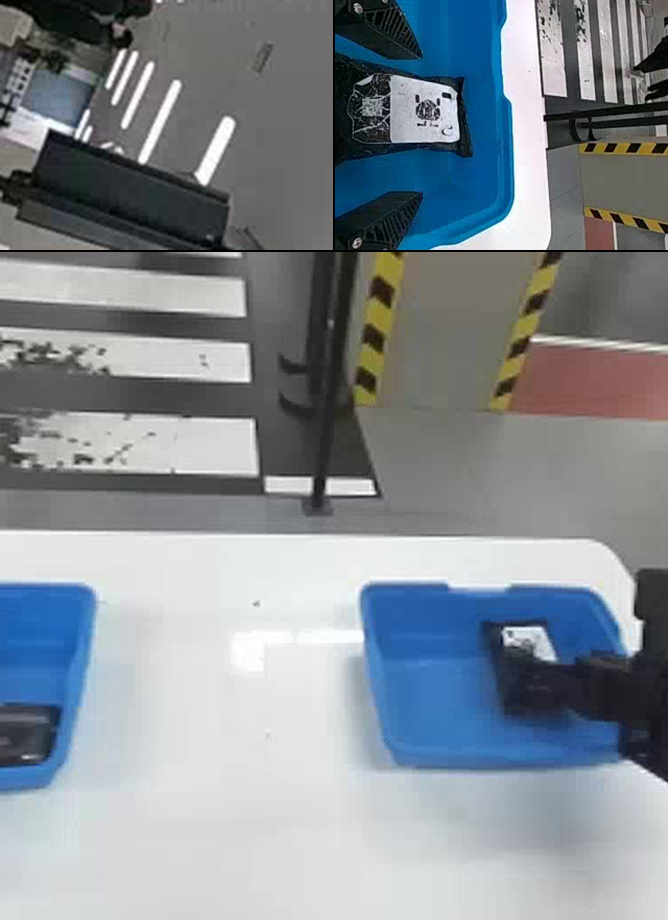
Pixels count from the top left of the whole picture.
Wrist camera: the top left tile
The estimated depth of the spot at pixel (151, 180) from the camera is 6.0 ft.
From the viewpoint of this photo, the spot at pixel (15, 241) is 7.9 ft away.
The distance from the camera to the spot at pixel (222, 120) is 15.4 ft.
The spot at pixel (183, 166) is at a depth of 17.1 ft.
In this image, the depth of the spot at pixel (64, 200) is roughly 5.5 ft.
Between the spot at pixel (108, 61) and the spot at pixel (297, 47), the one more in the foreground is the spot at pixel (297, 47).
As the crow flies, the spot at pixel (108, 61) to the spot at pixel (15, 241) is 31.0 ft.
